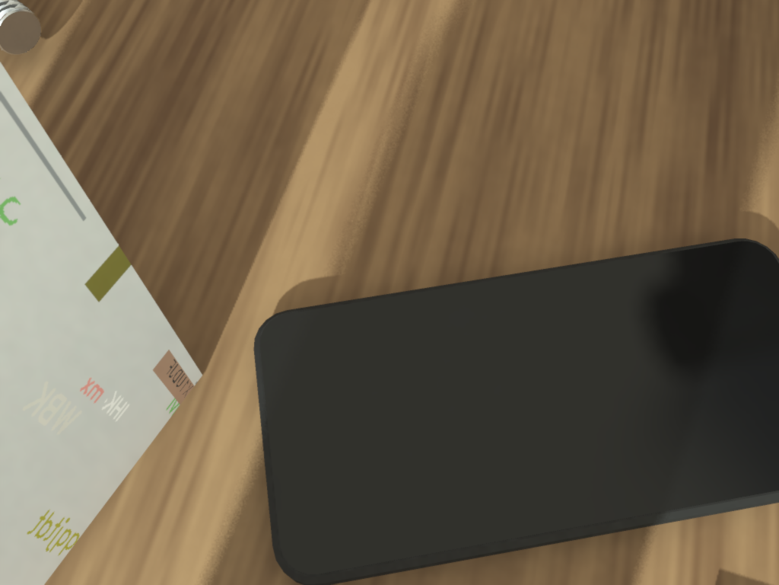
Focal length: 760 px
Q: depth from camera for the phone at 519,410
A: Approximately 199mm.
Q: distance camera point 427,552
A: Approximately 183mm.
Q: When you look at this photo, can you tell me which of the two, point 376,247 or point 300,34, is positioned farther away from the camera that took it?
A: Point 300,34.
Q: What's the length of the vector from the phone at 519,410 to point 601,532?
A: Approximately 35mm.
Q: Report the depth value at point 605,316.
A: Approximately 210mm.
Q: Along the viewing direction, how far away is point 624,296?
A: Approximately 213mm.
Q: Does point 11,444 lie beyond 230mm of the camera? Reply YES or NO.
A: NO.
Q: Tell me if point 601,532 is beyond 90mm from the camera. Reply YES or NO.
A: YES.
